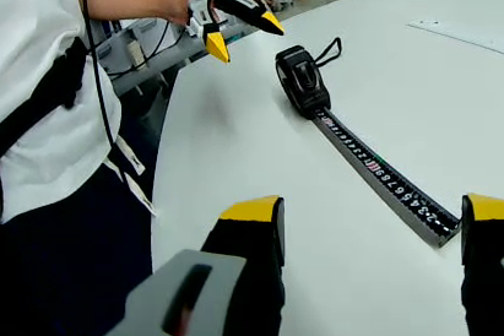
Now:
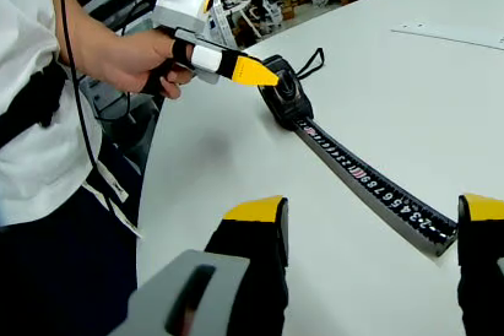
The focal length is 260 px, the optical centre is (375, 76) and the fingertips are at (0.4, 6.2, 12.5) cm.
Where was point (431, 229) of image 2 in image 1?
[436, 223]
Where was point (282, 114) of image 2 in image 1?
[302, 104]
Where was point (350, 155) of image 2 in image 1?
[365, 148]
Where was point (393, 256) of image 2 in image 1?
[400, 245]
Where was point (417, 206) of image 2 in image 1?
[425, 201]
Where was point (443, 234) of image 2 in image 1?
[447, 228]
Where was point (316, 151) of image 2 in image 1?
[334, 142]
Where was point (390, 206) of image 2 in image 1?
[401, 199]
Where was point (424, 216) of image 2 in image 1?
[431, 210]
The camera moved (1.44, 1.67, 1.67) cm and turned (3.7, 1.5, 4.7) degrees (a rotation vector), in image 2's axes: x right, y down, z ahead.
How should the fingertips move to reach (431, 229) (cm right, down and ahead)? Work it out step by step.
Match in image 1: (436, 223)
Lens distortion: too large to triangulate
Depth ≈ 14.8 cm
Right of the camera ≈ 3.7 cm
Down from the camera ≈ 10.2 cm
Offset = (right, down, depth) - fingertips = (3.7, 10.2, 14.8) - (0.4, 6.2, 12.5) = (3.3, 4.0, 2.3) cm
Would the fingertips close on that exact spot? no
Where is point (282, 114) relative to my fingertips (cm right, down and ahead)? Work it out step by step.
Match in image 1: (302, 104)
Lens distortion: too large to triangulate
Depth ≈ 30.0 cm
Right of the camera ≈ -11.3 cm
Down from the camera ≈ 4.7 cm
Offset = (right, down, depth) - fingertips = (-11.3, 4.7, 30.0) - (0.4, 6.2, 12.5) = (-11.7, -1.5, 17.5) cm
Would the fingertips close on that exact spot? no
